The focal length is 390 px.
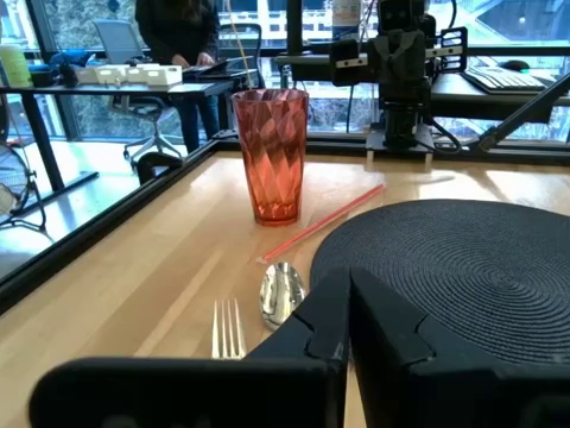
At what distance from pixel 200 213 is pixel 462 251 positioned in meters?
0.36

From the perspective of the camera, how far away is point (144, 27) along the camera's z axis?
2.65 metres

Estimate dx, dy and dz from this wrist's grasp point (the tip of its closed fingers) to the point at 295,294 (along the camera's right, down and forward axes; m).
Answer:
(-0.007, 0.054, 0.245)

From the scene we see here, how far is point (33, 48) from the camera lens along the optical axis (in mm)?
3764

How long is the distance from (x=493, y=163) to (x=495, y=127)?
0.224 feet

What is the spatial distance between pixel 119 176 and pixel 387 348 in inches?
140.37

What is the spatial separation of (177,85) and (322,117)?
1.36m

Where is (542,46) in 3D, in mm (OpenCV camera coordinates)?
(2204, -1431, 3145)

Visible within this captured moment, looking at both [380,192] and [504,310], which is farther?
[380,192]

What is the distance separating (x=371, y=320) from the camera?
7.1 centimetres

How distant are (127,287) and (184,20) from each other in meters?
2.66

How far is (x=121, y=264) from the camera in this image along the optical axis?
44.5cm

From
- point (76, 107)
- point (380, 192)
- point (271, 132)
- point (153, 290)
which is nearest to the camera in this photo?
point (153, 290)

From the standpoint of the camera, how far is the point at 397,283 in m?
0.38

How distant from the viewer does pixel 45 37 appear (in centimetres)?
365.6

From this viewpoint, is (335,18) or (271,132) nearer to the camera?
(271,132)

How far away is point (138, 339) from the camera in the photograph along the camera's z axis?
0.33 metres

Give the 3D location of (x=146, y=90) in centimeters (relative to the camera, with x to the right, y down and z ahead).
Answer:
(-75.3, -67.1, 214.3)

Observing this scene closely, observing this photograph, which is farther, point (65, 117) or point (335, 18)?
point (65, 117)

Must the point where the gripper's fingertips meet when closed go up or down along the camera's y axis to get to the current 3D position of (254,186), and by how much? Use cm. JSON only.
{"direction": "up", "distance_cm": 5.6}

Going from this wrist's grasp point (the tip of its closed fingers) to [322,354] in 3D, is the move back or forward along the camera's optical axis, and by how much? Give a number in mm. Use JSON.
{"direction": "back", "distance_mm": 50}

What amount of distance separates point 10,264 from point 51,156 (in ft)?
3.68

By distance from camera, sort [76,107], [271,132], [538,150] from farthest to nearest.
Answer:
[76,107]
[538,150]
[271,132]

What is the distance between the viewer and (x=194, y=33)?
2.67 metres

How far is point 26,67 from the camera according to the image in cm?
239.9

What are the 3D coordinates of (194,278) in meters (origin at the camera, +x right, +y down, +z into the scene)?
(-0.097, 0.069, 0.417)

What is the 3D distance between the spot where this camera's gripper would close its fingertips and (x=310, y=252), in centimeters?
35.0
